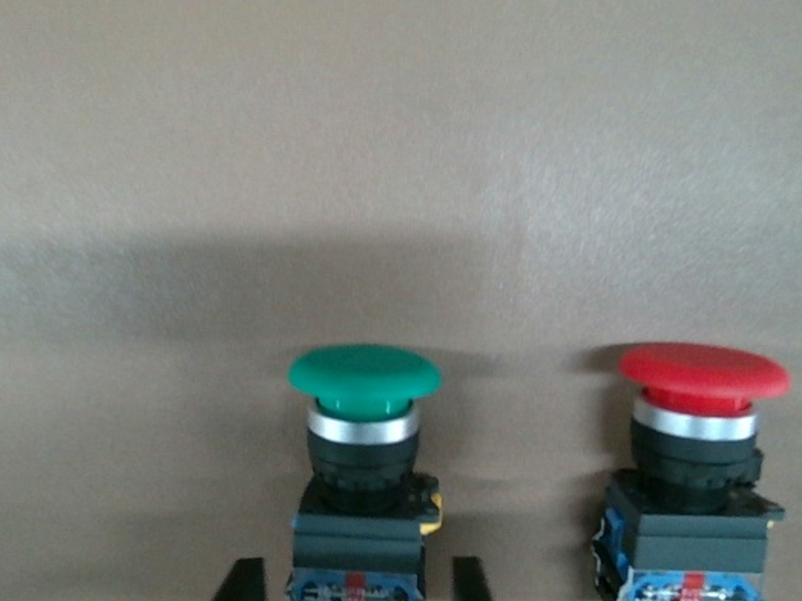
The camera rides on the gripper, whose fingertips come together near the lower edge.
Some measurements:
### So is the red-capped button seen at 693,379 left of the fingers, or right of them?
Right, judging by the image.

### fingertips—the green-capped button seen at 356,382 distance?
My estimate: 6.1 centimetres.

